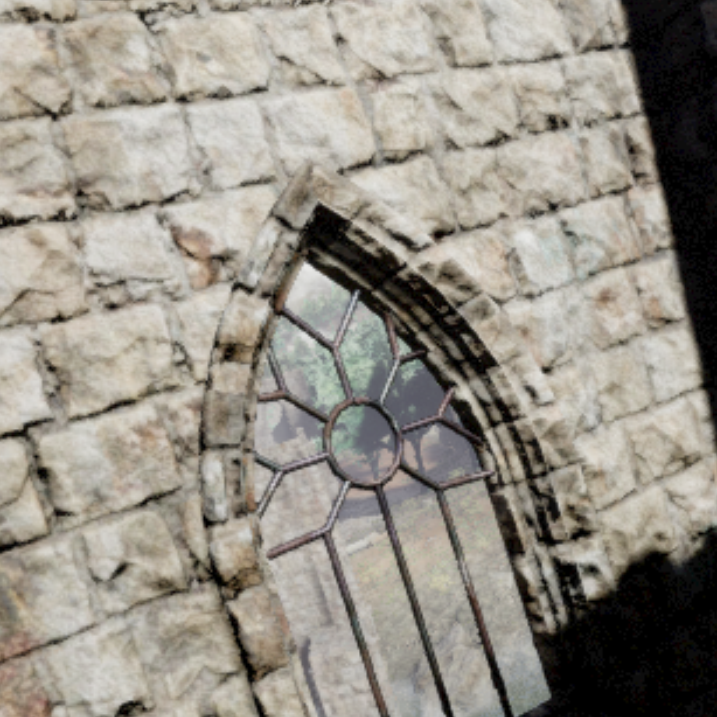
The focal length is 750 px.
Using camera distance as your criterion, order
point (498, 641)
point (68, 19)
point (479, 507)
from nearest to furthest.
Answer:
point (68, 19) < point (498, 641) < point (479, 507)

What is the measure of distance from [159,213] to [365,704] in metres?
23.0

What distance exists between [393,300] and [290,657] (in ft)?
6.25

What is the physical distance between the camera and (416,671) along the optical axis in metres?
25.0

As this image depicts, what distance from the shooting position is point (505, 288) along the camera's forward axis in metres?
4.30

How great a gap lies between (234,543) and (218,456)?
383mm

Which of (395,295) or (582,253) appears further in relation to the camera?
(582,253)

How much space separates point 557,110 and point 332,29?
4.76 feet

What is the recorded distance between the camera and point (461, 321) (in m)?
4.08

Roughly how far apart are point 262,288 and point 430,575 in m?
29.6

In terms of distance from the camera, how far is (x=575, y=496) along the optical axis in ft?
13.6

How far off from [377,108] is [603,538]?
258 centimetres

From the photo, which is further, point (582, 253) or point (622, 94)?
point (622, 94)

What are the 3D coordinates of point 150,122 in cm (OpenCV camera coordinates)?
(-93, -101, 345)

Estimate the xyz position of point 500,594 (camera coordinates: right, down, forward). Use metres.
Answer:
(5.49, 9.25, 28.85)

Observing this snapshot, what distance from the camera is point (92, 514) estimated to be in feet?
9.41

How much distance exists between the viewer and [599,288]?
466cm

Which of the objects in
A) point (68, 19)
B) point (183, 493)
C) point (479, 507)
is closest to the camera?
point (183, 493)

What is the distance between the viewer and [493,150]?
448 centimetres

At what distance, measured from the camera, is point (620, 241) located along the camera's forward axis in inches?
191

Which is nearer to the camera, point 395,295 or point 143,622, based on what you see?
point 143,622

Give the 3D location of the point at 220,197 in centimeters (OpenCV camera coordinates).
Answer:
(-64, -71, 354)

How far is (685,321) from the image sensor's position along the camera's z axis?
4.99 m
